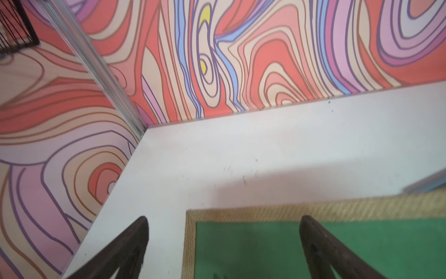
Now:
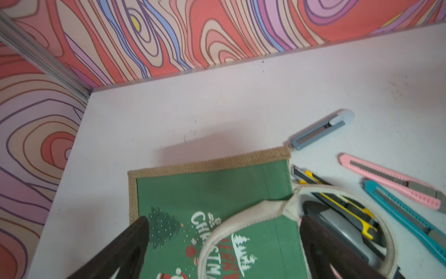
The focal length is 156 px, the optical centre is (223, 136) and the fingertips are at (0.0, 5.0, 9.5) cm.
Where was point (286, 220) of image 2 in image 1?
out of view
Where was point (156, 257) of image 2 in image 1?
out of view
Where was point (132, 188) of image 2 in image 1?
[190, 236]
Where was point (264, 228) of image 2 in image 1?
out of view
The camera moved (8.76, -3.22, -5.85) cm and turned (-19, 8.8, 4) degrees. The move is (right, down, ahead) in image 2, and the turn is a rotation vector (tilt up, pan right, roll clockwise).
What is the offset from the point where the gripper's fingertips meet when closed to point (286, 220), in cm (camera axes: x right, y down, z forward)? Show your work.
In image 1: out of view, so can't triangulate
Depth ≈ 18.7 cm
Right of the camera ≈ 7.5 cm
Down from the camera ≈ 9.4 cm
From the fingertips = (right, down, depth) - fingertips = (7.5, 9.4, 18.7) - (0.0, 5.0, 9.5) = (7.5, 4.4, 9.2) cm
Between the fingers? no
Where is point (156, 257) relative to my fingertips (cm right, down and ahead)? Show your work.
In image 1: out of view, so can't triangulate
Depth ≈ 22.0 cm
Right of the camera ≈ -9.6 cm
Down from the camera ≈ 15.9 cm
From the fingertips = (right, down, depth) - fingertips = (-9.6, 15.9, 22.0) - (0.0, 5.0, 9.5) = (-9.6, 10.9, 12.5) cm
Between the fingers? no
